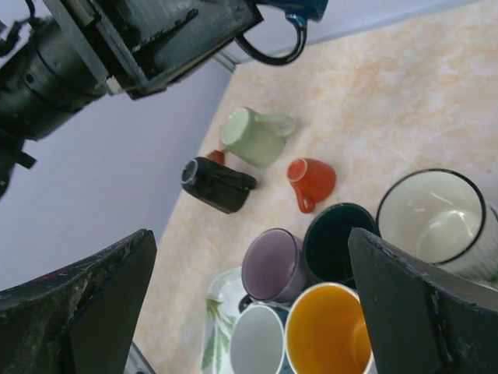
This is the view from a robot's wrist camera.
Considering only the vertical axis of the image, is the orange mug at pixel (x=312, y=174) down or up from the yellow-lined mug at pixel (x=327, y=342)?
up
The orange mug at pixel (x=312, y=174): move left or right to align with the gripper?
left
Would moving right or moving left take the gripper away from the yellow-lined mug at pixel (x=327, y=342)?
left
